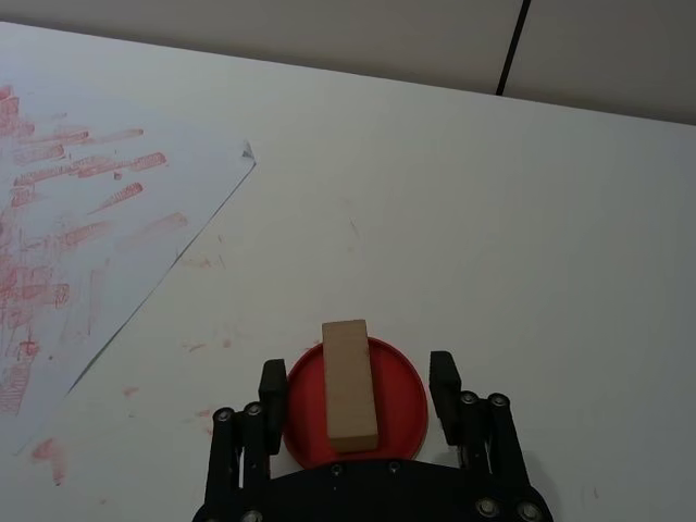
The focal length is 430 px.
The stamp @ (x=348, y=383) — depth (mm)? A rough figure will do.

roughly 172 millimetres

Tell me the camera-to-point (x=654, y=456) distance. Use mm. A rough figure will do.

roughly 176 millimetres

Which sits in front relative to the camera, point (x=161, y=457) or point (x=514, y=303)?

point (x=161, y=457)

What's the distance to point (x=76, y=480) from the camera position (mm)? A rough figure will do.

roughly 178 millimetres

